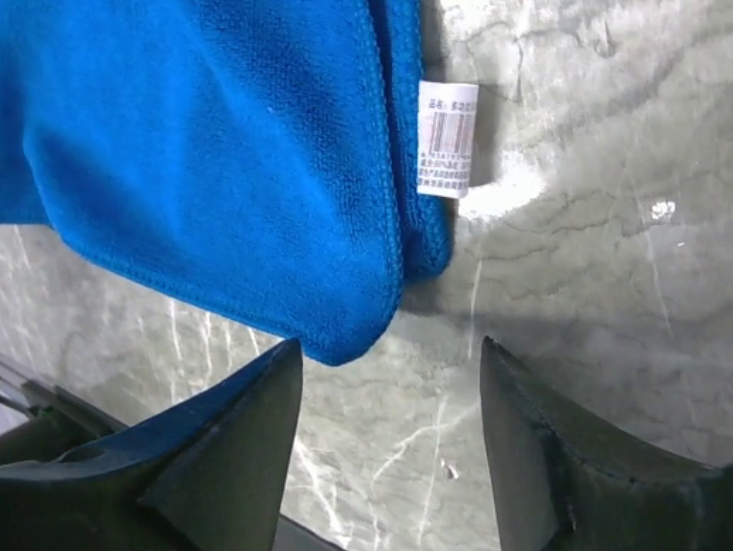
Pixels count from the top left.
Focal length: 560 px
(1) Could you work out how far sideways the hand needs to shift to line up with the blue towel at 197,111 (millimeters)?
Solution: 63 millimeters to the left
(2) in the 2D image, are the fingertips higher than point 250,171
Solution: no
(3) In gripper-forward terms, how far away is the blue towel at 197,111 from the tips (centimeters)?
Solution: around 7.5 centimeters
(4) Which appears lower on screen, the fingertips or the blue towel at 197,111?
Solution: the fingertips
